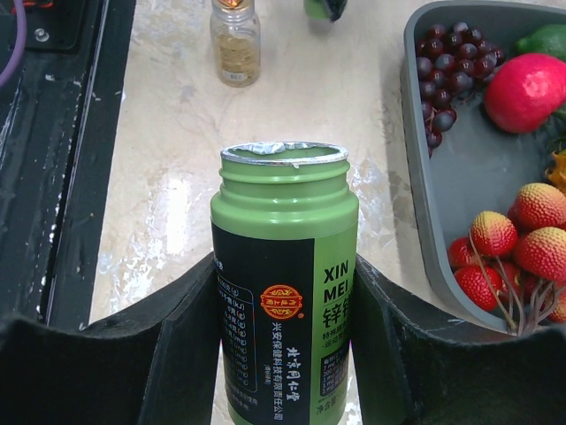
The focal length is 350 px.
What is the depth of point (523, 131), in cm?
36.8
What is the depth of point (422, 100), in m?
0.362
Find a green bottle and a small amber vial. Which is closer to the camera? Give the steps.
Green bottle: pixel (284, 208), depth ≈ 9.6 cm
Small amber vial: pixel (234, 21), depth ≈ 31.9 cm
Compare the depths: 9.6 < 31.9
Answer: green bottle
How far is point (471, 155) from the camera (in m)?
0.385
